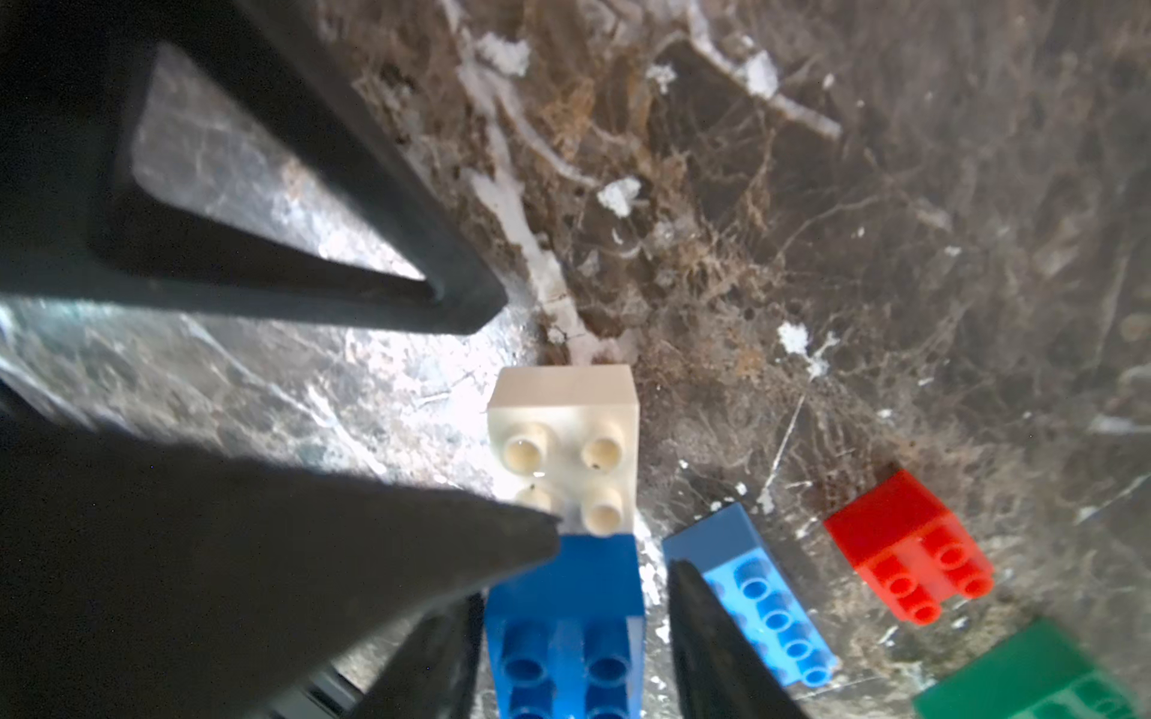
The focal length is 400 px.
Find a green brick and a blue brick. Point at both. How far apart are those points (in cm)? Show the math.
Green brick: pixel (1033, 680), depth ≈ 15.6 cm
Blue brick: pixel (721, 545), depth ≈ 13.1 cm
Gap across the image ≈ 14.4 cm
Depth gap = 15.6 − 13.1 = 2.5 cm
Total distance = √(gap across the image² + depth gap²) = √(14.4² + 2.5²) = 14.6 cm
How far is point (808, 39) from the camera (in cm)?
9.1
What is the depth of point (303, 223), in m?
0.11
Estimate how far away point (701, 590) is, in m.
0.08
